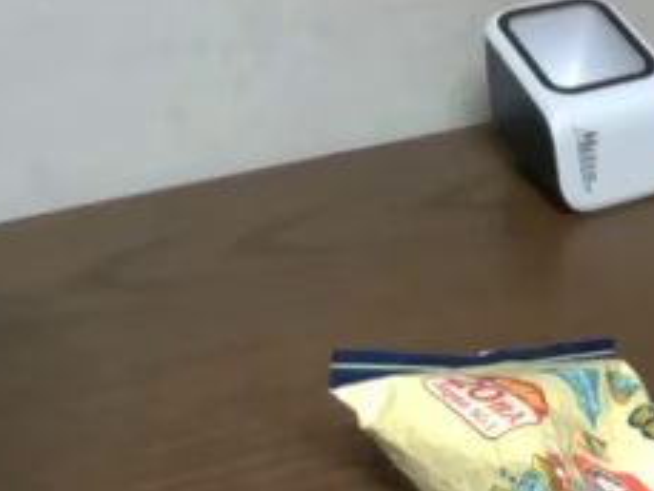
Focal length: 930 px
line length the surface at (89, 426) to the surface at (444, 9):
13 inches
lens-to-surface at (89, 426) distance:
16 inches
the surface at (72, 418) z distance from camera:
16 inches
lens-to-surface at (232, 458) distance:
15 inches
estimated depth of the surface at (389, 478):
14 inches
